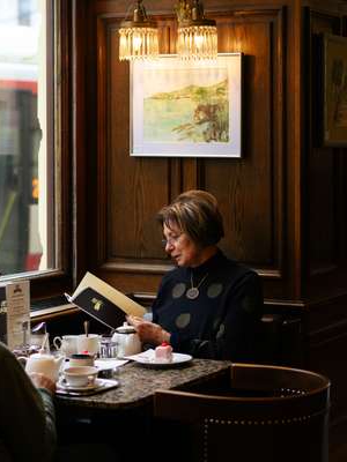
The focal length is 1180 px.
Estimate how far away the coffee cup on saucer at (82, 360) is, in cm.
447.1
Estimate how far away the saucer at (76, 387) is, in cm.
424.4
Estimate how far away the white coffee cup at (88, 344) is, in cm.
480.1
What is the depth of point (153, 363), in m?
4.707
